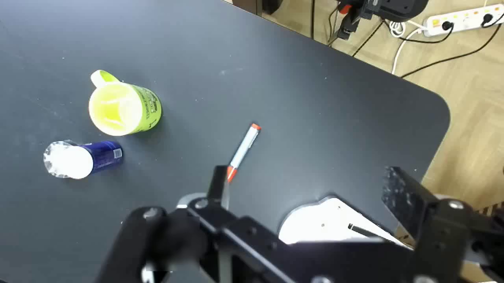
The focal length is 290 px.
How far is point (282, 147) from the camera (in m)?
0.556
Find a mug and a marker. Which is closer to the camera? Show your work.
Mug: pixel (125, 104), depth ≈ 48.9 cm
Marker: pixel (254, 129), depth ≈ 54.2 cm
Compare the depths: 48.9 < 54.2
Closer to the camera: mug
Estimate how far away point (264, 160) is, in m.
0.560
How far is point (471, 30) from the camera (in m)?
1.304
